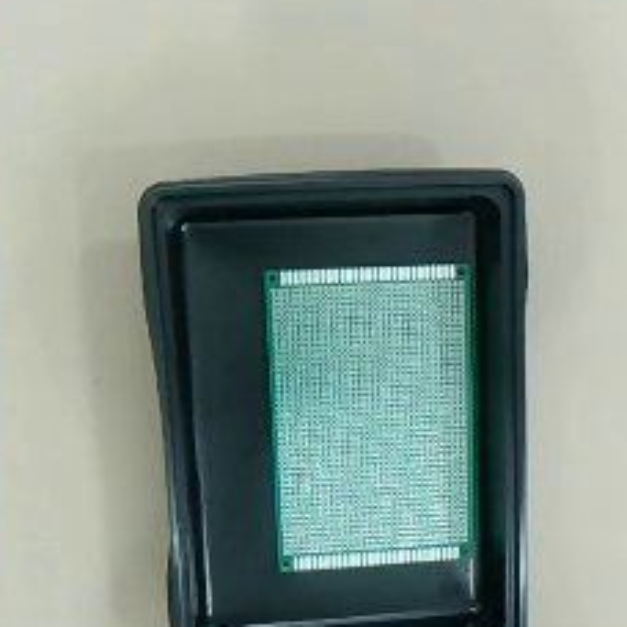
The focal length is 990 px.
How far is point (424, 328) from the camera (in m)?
0.381
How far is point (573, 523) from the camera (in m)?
0.406
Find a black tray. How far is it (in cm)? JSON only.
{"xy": [254, 620], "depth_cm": 40.0}
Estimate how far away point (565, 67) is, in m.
0.369
